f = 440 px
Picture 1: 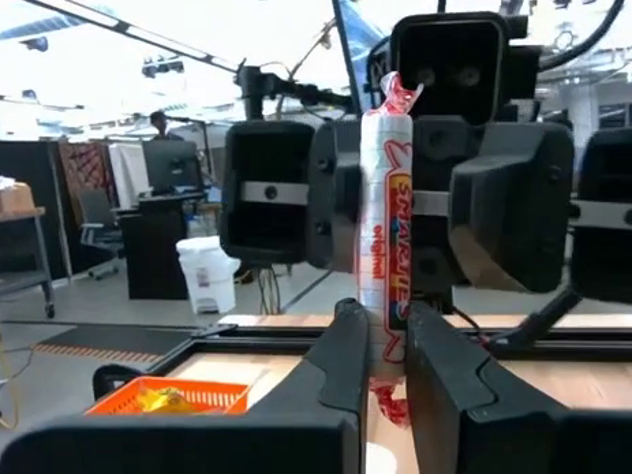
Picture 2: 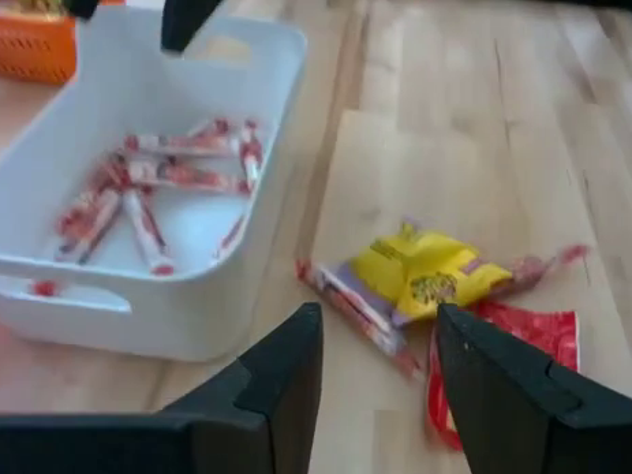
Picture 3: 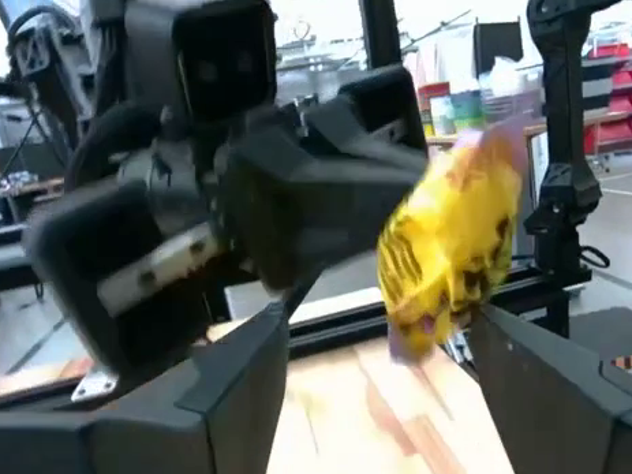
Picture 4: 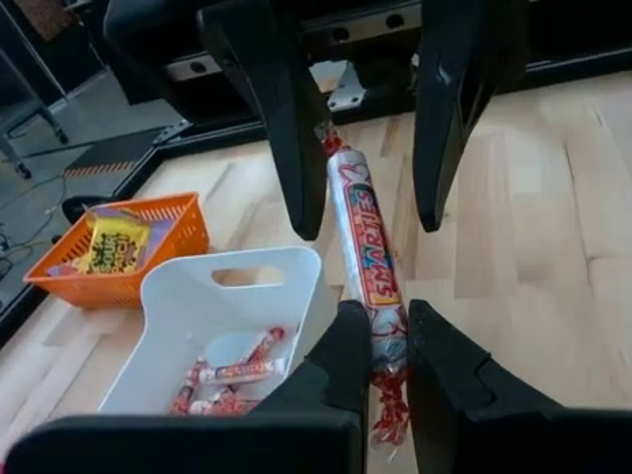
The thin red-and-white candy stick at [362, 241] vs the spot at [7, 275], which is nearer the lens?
The thin red-and-white candy stick at [362, 241]
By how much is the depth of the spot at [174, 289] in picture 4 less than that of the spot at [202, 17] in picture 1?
4.40 meters
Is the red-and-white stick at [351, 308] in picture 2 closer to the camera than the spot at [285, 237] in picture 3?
No
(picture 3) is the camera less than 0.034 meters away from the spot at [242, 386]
No
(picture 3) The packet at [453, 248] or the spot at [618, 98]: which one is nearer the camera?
The packet at [453, 248]
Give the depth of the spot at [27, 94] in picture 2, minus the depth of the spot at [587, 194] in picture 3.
-0.24 meters
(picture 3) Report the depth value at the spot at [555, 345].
0.08 meters
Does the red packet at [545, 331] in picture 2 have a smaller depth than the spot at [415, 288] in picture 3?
No
